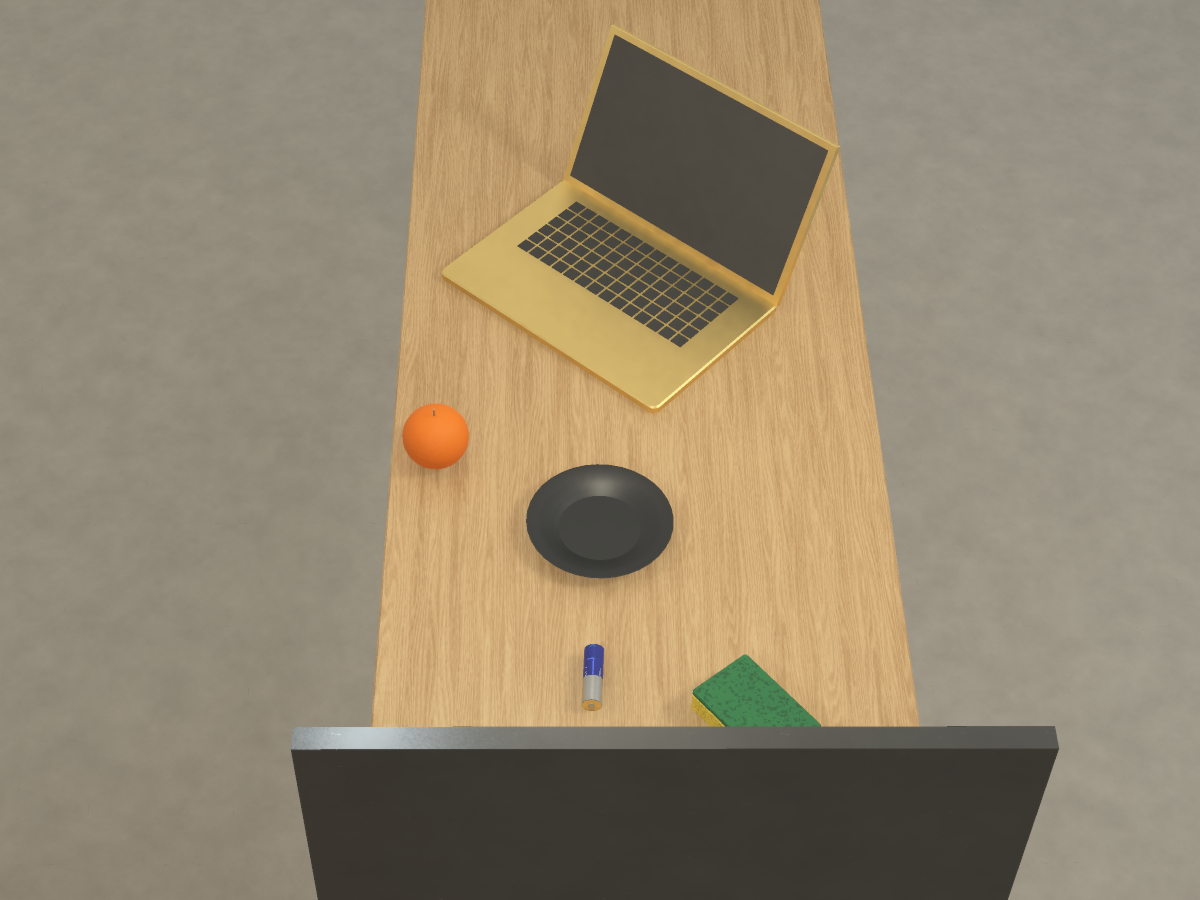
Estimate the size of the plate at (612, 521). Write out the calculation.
Actual size ≈ 16.1 cm
Endpoints: (526, 521), (673, 521)
Apparent size = 673 − 526 = 147 px
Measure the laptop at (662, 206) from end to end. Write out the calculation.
Actual size ≈ 38.2 cm
Endpoints: (565, 358), (737, 91)
Apparent size = √((737 − 565)² + (358 − 91)²) = 318 px
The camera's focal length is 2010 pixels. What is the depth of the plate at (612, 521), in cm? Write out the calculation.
Depth = focal length × actual size ÷ apparent size = 2010 × 16.1 ÷ 147 = 220.1 cm
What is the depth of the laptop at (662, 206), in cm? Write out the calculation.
Depth = focal length × actual size ÷ apparent size = 2010 × 38.2 ÷ 318 = 241.5 cm
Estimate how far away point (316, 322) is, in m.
3.70
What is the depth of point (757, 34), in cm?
281.6
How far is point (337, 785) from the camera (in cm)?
155.3
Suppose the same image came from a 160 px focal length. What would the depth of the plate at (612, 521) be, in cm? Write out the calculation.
Depth = focal length × actual size ÷ apparent size = 160 × 16.1 ÷ 147 = 17.5 cm
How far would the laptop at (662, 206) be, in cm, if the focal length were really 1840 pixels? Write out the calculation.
Depth = focal length × actual size ÷ apparent size = 1840 × 38.2 ÷ 318 = 221.0 cm
